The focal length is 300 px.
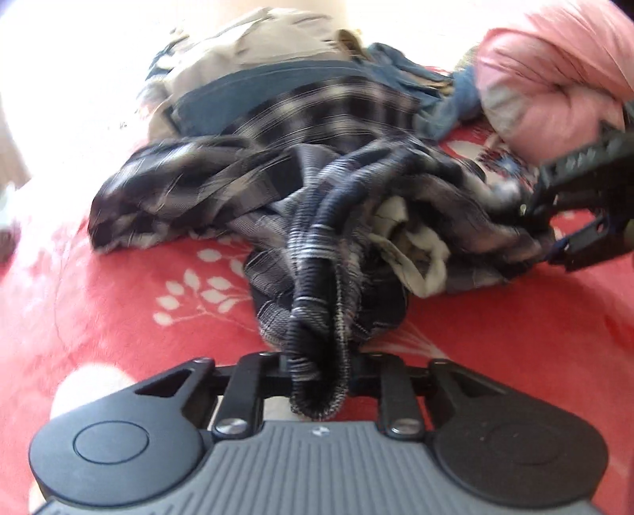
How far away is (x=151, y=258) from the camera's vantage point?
21.2 centimetres

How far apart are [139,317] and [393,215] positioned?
0.551 feet

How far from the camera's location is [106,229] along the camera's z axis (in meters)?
0.224

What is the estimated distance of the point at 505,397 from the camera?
2.52 inches

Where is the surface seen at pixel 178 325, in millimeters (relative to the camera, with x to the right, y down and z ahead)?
(-86, 33, 168)

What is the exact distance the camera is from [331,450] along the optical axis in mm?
54

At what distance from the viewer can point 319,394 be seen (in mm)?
99

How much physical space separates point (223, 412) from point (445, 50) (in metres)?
1.602

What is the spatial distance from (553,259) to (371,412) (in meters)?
0.192

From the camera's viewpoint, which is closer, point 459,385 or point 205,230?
point 459,385

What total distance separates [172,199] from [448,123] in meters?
0.418

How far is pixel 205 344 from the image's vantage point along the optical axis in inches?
6.26

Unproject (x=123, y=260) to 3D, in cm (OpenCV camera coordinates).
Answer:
(-16.6, -1.0, 21.4)

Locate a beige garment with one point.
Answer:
(253,44)

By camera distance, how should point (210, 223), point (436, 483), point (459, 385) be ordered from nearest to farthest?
point (436, 483) < point (459, 385) < point (210, 223)

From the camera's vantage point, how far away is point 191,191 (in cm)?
20.1

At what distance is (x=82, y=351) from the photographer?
15.3 cm

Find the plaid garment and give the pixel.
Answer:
(277, 190)

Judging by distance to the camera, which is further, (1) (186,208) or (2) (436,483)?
(1) (186,208)
